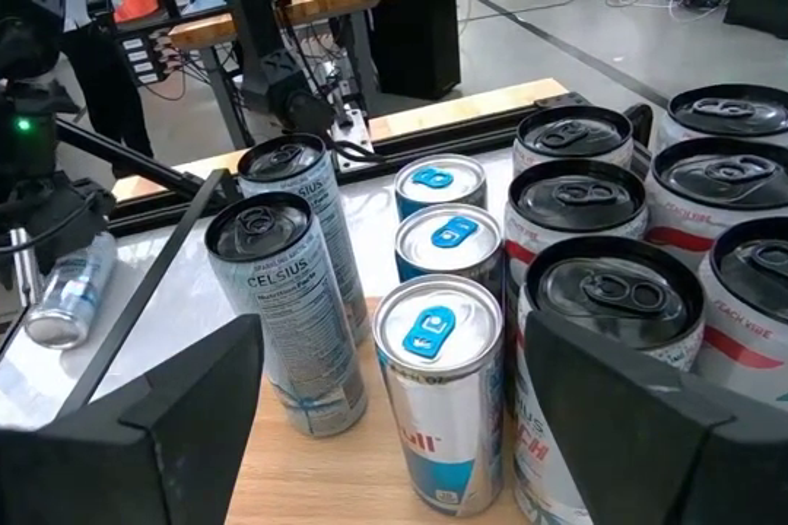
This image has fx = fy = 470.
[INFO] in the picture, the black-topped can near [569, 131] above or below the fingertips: Above.
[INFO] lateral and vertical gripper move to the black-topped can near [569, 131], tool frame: Right: 0.105 m, up: 0.032 m.
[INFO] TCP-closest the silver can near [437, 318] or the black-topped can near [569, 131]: The silver can.
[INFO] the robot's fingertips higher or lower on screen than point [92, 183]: Lower.
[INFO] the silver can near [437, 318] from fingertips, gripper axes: Right: 0.024 m, down: 0.035 m, forward: 0.080 m.
